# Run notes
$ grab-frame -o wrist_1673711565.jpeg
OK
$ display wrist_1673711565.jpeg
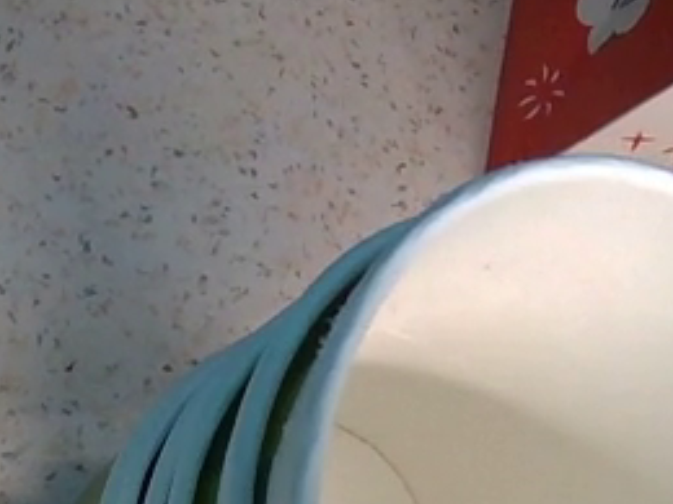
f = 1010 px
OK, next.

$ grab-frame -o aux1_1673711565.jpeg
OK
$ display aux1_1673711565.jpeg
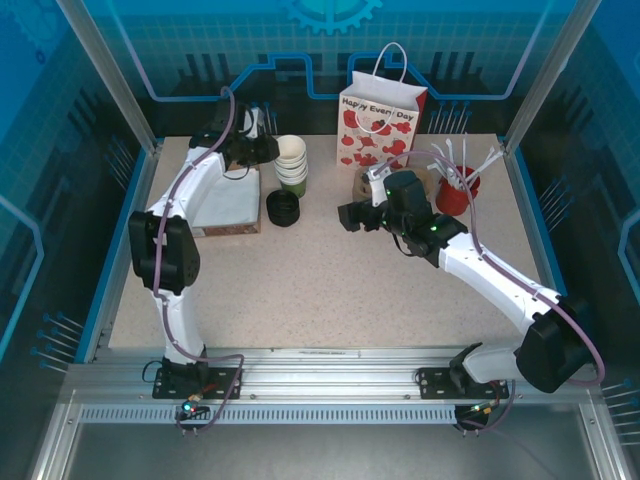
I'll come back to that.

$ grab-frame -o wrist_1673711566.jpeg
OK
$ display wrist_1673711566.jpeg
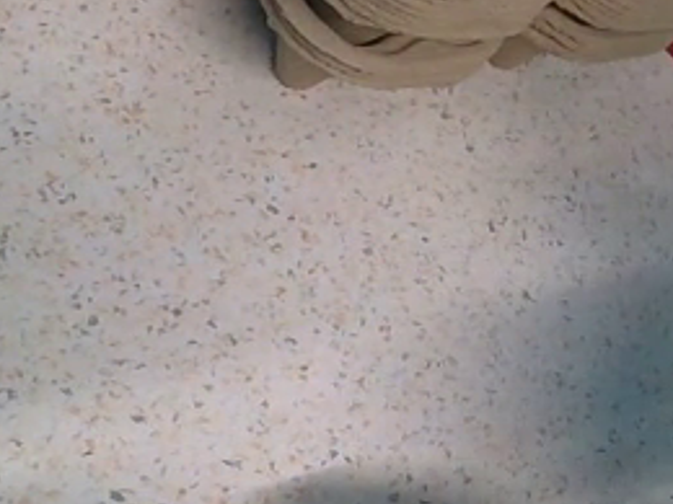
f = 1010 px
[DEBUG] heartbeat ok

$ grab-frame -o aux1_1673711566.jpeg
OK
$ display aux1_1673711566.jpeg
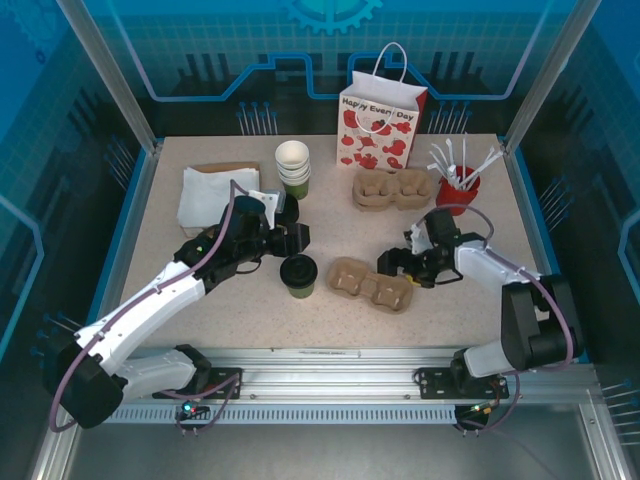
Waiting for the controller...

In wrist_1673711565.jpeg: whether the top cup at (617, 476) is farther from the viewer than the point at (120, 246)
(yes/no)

No.

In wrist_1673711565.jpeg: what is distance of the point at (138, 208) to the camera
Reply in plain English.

The distance from the camera to the point at (138, 208) is 0.302 meters.

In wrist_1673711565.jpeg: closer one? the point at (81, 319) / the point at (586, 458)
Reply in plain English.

Of the point at (81, 319) and the point at (586, 458), the shallower in depth is the point at (586, 458).

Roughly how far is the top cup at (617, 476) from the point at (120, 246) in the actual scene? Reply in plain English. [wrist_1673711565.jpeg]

Taking depth into account, the top cup at (617, 476) and the point at (120, 246) are 0.183 meters apart.

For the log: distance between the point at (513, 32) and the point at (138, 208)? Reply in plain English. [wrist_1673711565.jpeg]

The straight-line distance between the point at (513, 32) and the point at (138, 208) is 0.163 meters.

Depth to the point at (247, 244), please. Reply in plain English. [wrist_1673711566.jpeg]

Seen from the camera, the point at (247, 244) lies at a depth of 0.363 meters.

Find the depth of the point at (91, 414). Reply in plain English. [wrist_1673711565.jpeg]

The range from the camera to the point at (91, 414) is 0.277 meters.

